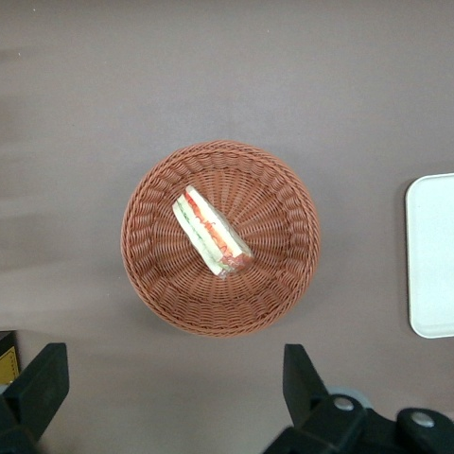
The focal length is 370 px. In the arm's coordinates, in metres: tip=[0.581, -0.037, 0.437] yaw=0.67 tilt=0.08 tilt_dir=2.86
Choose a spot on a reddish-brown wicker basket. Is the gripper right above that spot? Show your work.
Reddish-brown wicker basket: at (256, 191)
Going straight down, the gripper lands at: (206, 245)
Error right in the image ≈ 0.075 m
Error up in the image ≈ 0.071 m
Image right, in the arm's axes = (cos(yaw), sin(yaw)) = (cos(0.67), sin(0.67)) = (0.784, 0.621)
Image up, in the arm's axes = (-sin(yaw), cos(yaw)) = (-0.621, 0.784)
Move = error right · image right + error up · image up = 0.075 · (0.784, 0.621) + 0.071 · (-0.621, 0.784) = (0.015, 0.102) m
Target = tip + move = (0.581, -0.037) + (0.015, 0.102) = (0.596, 0.065) m
Distance to move = √(0.015² + 0.102²) = 0.103 m
Lined up (within 0.02 m)? 0.103 ≥ 0.02, so no
